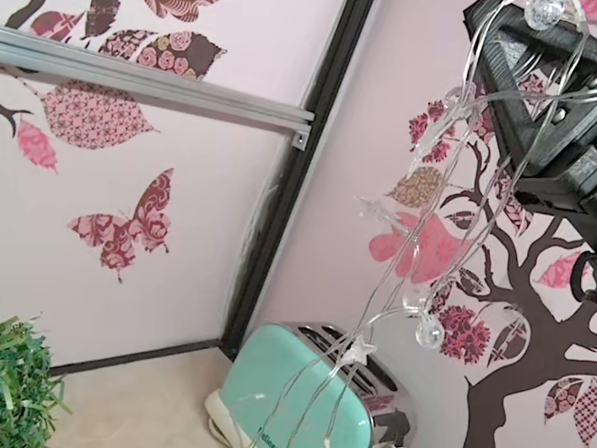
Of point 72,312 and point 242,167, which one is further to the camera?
point 242,167

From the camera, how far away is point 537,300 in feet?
2.542

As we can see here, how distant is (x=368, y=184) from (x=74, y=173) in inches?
17.88

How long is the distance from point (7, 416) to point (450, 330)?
0.733 metres

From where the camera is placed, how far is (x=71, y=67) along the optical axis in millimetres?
680

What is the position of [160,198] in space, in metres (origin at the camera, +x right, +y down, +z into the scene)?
(-0.216, -0.031, 0.908)

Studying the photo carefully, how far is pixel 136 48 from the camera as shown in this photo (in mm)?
760

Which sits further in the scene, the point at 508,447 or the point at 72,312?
the point at 72,312

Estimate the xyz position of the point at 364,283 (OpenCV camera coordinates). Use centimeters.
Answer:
(11.4, 9.9, 96.0)

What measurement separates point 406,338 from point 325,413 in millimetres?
231

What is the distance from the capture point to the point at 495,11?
0.933 feet

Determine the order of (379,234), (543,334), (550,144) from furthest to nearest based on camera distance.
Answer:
(379,234), (543,334), (550,144)

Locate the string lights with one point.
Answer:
(428, 334)

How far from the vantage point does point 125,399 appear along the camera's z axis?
83.2 centimetres

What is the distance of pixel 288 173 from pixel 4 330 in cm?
85.0

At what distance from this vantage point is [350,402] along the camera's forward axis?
714mm

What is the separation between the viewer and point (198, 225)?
98.6 cm

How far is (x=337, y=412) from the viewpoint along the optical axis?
28.34 inches
